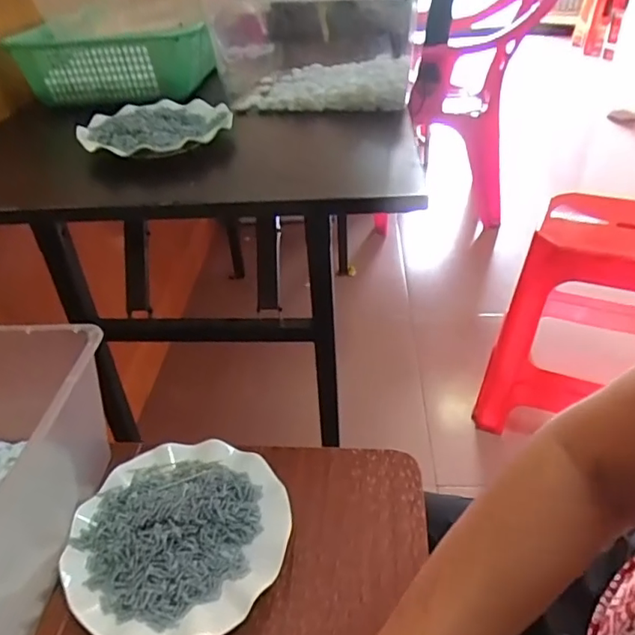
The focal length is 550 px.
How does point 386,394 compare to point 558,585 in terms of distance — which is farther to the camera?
point 386,394

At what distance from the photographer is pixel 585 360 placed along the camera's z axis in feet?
4.880

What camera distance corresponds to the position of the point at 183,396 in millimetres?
1745

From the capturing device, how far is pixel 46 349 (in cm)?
52.5

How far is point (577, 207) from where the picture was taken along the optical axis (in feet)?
3.658

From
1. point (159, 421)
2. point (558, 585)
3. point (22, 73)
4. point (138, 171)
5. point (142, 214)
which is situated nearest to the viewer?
point (558, 585)

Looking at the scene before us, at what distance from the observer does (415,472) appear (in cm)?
53.3

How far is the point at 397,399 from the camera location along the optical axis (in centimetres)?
207.2

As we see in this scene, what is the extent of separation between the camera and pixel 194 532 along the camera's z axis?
0.466m

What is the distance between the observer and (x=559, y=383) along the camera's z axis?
1149mm

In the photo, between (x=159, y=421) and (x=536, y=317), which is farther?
(x=159, y=421)

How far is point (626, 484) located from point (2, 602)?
450mm

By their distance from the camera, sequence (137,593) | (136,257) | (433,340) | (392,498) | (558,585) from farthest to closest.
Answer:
(433,340)
(136,257)
(392,498)
(137,593)
(558,585)

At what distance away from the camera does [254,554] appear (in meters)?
0.458

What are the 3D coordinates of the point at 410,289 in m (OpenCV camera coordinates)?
(0.314, -0.094, 1.862)

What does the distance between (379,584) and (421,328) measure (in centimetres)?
150.1

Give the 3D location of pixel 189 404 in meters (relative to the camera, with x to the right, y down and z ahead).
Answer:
(-0.409, 0.278, 1.762)

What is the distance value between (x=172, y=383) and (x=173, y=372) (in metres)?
0.045

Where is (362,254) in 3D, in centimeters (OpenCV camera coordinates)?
(14.6, -20.4, 178.8)

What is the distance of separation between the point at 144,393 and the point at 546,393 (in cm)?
96.3

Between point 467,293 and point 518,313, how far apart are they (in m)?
0.835

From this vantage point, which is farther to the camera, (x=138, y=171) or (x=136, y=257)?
(x=136, y=257)

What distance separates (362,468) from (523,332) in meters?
0.698
